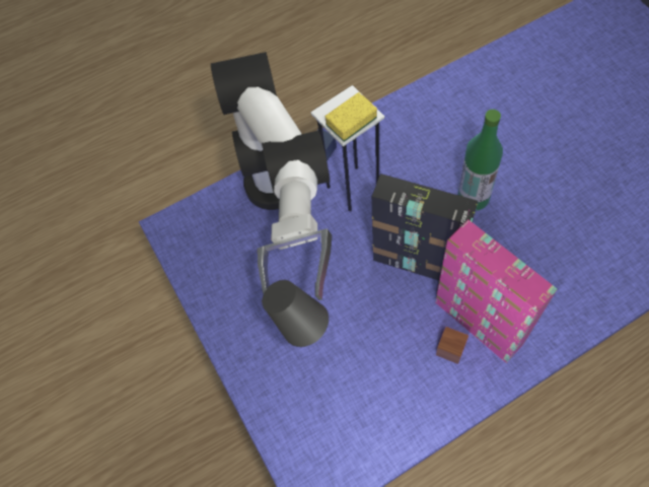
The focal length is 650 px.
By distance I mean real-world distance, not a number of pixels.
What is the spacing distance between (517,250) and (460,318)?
0.735ft

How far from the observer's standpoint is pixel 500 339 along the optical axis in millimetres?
1245

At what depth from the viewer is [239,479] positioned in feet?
6.351

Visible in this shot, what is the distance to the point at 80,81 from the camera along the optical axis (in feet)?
8.838

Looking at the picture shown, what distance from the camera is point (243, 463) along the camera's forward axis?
1.956 metres

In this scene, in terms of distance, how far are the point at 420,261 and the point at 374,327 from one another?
0.170 metres

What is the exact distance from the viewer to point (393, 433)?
126.6cm

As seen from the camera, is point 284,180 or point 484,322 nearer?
point 284,180

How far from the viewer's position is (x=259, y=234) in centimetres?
149.2

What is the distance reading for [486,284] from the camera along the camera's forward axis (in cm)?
112.4

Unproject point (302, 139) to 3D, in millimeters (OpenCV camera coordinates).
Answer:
(-39, -190, 1190)

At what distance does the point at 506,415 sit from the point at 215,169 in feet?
4.408

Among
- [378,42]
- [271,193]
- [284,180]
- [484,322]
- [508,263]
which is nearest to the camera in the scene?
[508,263]

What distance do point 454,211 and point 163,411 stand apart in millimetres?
1286

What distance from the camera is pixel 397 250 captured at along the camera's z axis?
4.422 ft

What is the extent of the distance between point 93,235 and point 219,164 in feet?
1.682

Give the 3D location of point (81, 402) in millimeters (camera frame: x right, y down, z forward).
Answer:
(-760, 498, 2084)

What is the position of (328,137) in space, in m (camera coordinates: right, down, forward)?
(0.009, -0.252, 1.543)

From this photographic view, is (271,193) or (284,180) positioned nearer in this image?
(284,180)

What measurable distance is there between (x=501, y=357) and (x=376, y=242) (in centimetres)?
34.7

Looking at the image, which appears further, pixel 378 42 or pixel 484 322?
pixel 378 42

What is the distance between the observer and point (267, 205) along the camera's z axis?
4.908 ft

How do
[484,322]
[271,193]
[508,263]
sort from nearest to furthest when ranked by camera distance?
1. [508,263]
2. [484,322]
3. [271,193]
